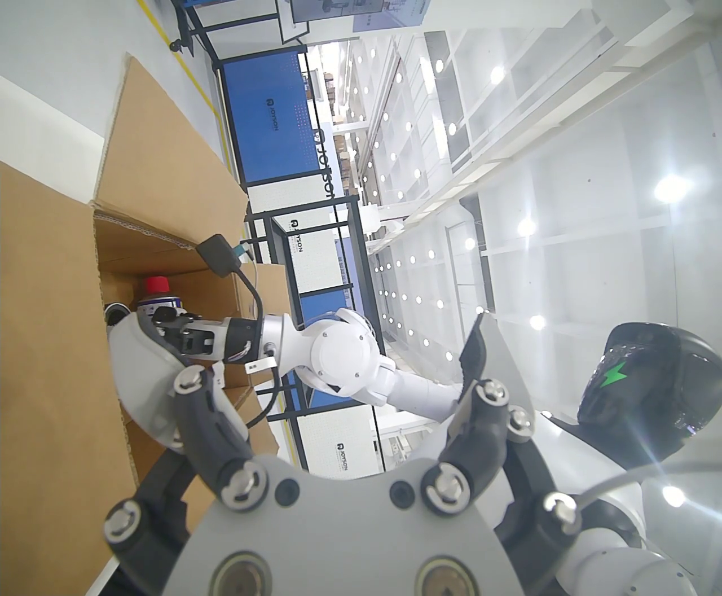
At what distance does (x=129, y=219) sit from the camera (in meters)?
0.22

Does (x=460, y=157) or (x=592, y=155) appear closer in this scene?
(x=592, y=155)

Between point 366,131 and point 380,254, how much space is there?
2854mm

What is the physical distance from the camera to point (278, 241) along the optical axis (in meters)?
1.10

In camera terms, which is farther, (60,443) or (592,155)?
(592,155)

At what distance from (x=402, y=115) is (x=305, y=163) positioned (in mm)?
3492

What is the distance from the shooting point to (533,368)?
443.5 centimetres

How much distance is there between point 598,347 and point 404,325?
13.262 ft

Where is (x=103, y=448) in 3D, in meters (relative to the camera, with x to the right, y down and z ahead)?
(-0.151, 0.091, 0.158)

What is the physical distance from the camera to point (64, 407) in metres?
0.13

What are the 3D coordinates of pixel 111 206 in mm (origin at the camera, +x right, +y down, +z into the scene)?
(-183, -75, 202)

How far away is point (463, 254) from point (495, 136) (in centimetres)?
212.3

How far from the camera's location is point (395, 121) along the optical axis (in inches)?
224.54

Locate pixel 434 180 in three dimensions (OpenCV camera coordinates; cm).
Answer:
(179.8, -246.1, 539.4)

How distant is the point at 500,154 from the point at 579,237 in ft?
5.65

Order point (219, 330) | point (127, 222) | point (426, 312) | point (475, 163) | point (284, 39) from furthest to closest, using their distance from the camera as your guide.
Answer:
point (426, 312)
point (475, 163)
point (284, 39)
point (219, 330)
point (127, 222)

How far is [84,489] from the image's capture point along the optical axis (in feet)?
0.44

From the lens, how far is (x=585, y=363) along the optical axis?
12.424 feet

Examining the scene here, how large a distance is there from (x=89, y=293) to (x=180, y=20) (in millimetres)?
3256

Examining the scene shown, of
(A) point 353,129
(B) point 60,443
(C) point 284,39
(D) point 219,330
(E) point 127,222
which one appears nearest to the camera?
(B) point 60,443

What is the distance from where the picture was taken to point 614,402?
0.42m

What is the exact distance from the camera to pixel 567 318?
3955 millimetres
